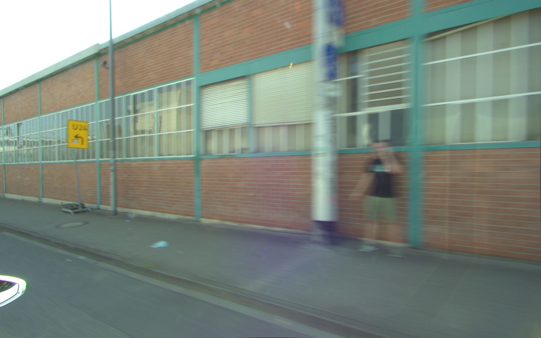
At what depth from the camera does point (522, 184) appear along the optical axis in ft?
12.3

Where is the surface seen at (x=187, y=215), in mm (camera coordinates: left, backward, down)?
(2210, -7350, 1048)

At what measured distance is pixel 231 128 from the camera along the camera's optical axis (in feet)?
21.7

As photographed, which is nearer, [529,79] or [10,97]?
[529,79]

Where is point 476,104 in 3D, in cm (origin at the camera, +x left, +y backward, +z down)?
(-311, -419, -102)

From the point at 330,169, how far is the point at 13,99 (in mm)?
17761

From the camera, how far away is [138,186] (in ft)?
28.0

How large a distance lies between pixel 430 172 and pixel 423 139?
51cm

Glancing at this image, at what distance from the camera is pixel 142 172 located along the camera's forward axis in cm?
844

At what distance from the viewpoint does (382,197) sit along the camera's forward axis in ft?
13.8

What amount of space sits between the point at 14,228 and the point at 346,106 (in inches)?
347

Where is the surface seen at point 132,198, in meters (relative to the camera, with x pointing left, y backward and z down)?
(4.37, -8.72, 0.74)

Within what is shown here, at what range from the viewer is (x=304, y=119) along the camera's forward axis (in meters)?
5.56

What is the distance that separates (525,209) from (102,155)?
11.2 m

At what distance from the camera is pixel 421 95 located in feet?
14.3

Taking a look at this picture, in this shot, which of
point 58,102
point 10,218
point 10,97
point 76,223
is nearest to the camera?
point 76,223

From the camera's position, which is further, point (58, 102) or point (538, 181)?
point (58, 102)

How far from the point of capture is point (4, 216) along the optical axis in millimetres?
9151

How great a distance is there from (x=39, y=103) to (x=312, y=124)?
13466mm

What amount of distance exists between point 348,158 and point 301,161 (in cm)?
94

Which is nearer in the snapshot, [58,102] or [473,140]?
[473,140]

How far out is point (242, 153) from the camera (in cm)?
639

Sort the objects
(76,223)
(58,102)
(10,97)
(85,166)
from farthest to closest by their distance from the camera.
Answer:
(10,97)
(58,102)
(85,166)
(76,223)
